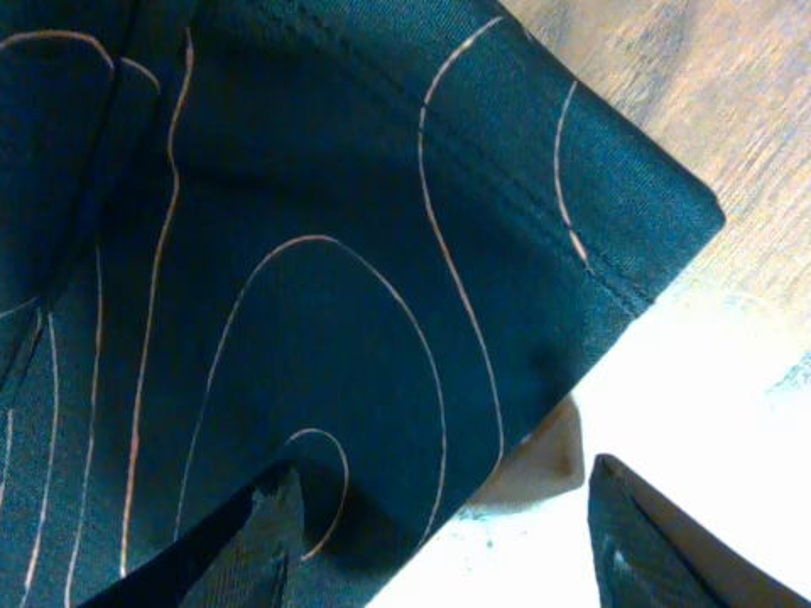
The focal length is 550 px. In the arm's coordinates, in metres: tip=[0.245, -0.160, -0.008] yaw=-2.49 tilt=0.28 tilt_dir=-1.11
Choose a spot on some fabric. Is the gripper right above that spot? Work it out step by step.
Fabric: at (298, 230)
Spot straight below the gripper: (439, 495)
Offset right in the image ≈ -0.023 m
Offset up in the image ≈ 0.047 m
Image right, in the arm's axes = (cos(yaw), sin(yaw)) = (cos(-2.49), sin(-2.49)) = (-0.795, -0.606)
Image up, in the arm's axes = (-sin(yaw), cos(yaw)) = (0.606, -0.795)
Move = offset right × image right + offset up × image up = -0.023 × (-0.795, -0.606) + 0.047 × (0.606, -0.795) = (0.047, -0.023) m
New position = tip + move = (0.245, -0.160) + (0.047, -0.023) = (0.292, -0.183) m
Length of the move = √(0.047² + (-0.023)²) = 0.052 m
Lined up (within 0.02 m)? 0.052 ≥ 0.02, so no
